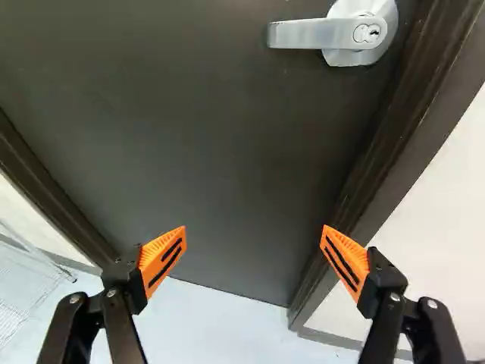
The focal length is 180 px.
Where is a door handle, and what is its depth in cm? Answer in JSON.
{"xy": [356, 33], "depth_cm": 19.2}
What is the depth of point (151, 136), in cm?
40.8
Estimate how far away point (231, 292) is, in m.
0.873
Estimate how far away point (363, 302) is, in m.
0.116
